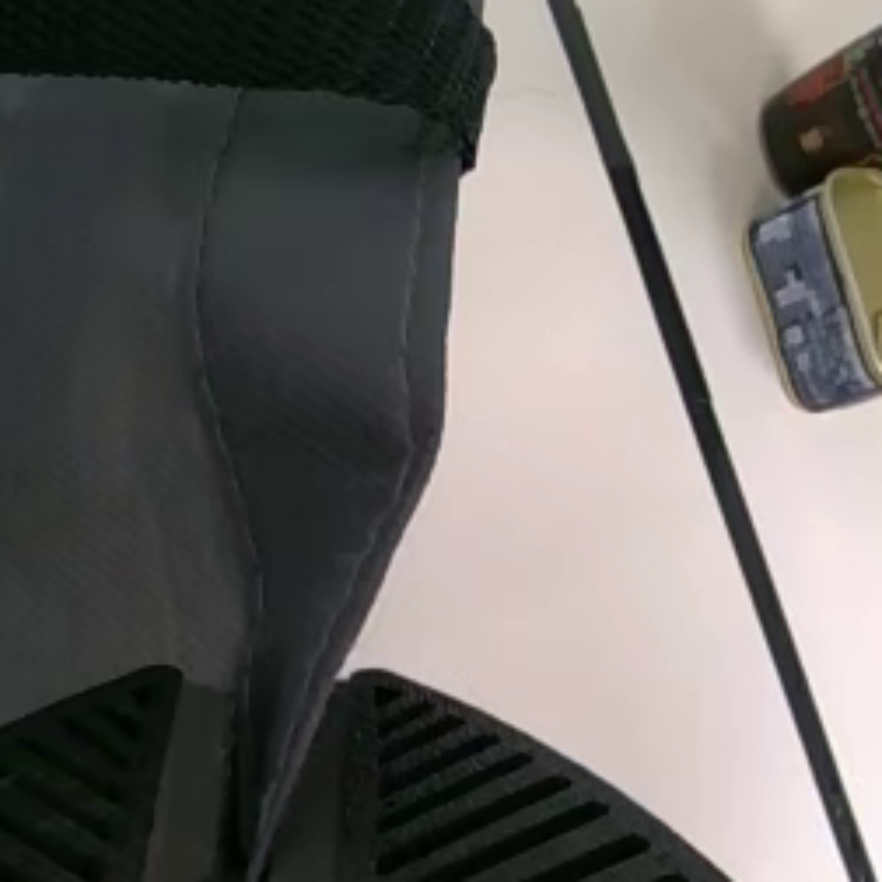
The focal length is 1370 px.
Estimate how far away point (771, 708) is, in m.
0.568
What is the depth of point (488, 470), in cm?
50.1
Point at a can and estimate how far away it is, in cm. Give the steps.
Position in the image: (838, 278)
Edge pixels: (810, 193), (874, 396)
Span in the image = √((874 - 810)² + (396 - 193)²) = 213 px
Physical span ≈ 9.2 cm
Distance from the camera = focal length × physical span / span in the image = 1370 × 9.2 / 213 = 59.2 cm
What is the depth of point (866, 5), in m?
0.726
